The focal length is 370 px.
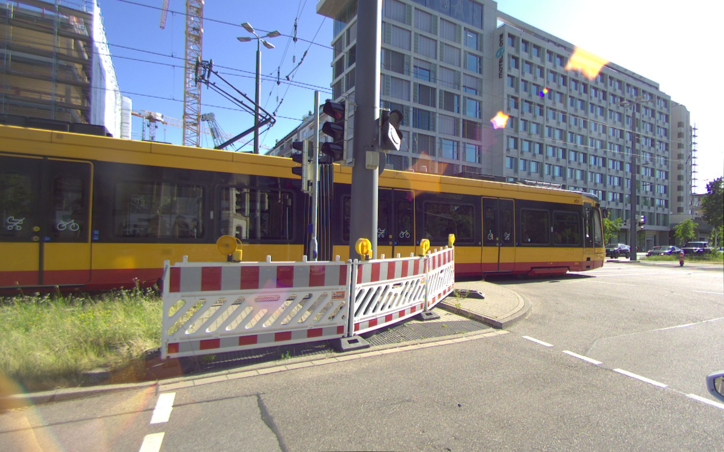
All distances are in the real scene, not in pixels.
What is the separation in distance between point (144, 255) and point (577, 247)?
14.6m

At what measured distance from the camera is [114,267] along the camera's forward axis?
24.8 feet

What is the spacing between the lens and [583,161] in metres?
62.2

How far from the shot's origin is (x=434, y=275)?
7131 millimetres

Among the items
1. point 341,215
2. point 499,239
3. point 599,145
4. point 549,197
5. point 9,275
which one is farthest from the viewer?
point 599,145

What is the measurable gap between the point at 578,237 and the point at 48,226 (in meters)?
16.0

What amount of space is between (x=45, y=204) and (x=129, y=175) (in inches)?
59.5

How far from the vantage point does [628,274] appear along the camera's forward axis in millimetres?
14816

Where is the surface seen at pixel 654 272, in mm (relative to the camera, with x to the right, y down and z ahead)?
(11960, 1756, 15339)

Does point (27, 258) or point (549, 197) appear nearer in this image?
point (27, 258)

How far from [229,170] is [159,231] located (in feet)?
6.50

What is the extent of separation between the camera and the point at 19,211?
6932mm

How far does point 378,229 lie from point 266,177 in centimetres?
328

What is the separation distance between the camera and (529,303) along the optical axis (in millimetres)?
7882

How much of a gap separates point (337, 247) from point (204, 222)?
333 centimetres

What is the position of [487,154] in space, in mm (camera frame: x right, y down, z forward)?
(17706, -10268, 53615)

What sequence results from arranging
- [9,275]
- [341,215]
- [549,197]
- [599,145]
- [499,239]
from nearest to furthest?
[9,275] → [341,215] → [499,239] → [549,197] → [599,145]

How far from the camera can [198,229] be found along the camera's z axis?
8.81 meters

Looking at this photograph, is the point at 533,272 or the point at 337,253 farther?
the point at 533,272

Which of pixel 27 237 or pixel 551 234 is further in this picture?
pixel 551 234

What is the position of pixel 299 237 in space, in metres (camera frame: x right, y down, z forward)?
(-1.67, 0.23, 9.56)

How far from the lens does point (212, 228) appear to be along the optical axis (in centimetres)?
863

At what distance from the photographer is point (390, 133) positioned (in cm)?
519
